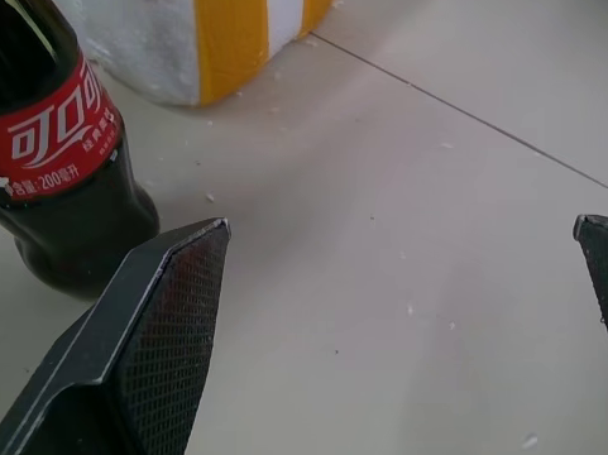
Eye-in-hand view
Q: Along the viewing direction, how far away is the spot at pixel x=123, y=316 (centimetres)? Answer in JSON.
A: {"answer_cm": 6}
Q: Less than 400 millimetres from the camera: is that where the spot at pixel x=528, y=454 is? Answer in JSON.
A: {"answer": true}
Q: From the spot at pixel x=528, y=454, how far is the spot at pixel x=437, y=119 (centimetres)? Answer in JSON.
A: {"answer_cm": 19}
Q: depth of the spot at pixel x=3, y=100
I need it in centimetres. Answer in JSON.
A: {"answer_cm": 13}
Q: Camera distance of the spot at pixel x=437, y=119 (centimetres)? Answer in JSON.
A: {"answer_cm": 30}
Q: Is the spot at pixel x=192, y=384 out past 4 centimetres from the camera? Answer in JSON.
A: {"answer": true}
